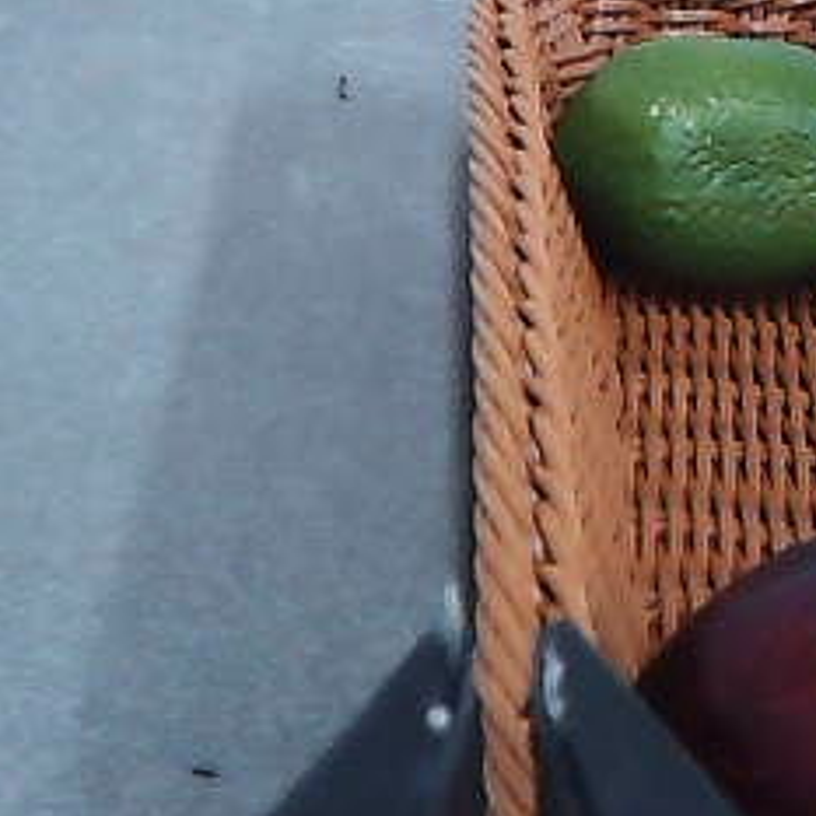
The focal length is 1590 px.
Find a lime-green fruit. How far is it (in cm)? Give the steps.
Location: (726, 162)
Edge pixels: (726, 40), (726, 288)
Apparent size = 288 - 40 = 248 px
Actual size: about 5.6 cm
Distance from the camera = focal length * actual size / apparent size = 1590 * 5.6 / 248 = 35.9 cm
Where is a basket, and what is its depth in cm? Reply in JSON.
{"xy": [663, 436], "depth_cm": 33.0}
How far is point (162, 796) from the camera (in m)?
0.252
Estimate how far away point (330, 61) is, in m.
0.486
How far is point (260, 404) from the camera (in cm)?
33.9
